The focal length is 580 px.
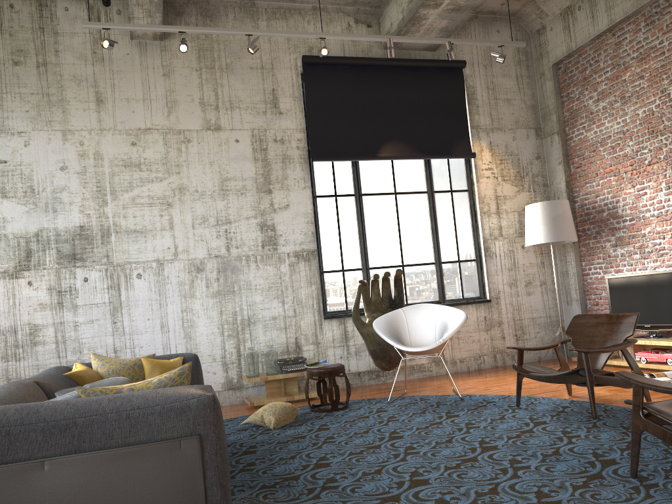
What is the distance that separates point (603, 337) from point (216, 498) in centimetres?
426

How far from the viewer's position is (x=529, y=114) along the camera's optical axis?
29.2 feet

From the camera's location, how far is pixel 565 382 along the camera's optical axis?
16.2ft

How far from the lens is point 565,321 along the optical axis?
8.78 m

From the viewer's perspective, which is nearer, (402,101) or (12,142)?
(12,142)

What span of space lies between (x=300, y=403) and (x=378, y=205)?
3007mm

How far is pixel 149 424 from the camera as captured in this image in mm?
2284

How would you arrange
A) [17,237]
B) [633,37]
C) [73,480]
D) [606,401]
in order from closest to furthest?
[73,480] → [606,401] → [17,237] → [633,37]

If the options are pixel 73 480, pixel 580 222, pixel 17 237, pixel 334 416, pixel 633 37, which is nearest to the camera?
pixel 73 480

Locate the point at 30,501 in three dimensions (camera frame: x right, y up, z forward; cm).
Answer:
(-111, -84, 212)

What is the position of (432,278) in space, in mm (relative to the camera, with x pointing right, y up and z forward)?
(1387, -112, 8338)

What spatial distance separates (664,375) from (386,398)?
2959 millimetres

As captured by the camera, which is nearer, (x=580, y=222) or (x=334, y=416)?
(x=334, y=416)

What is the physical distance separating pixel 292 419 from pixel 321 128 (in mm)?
4045

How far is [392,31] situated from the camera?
26.1 ft

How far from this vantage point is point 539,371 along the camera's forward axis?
16.7ft

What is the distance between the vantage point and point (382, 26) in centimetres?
825

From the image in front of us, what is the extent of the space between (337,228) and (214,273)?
179 centimetres

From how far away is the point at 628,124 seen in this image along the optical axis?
295 inches

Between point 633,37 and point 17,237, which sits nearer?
point 17,237

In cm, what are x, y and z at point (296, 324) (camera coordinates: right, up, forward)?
(-51, -70, 760)

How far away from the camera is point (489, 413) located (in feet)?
17.4

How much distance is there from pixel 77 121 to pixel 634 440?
22.0 feet
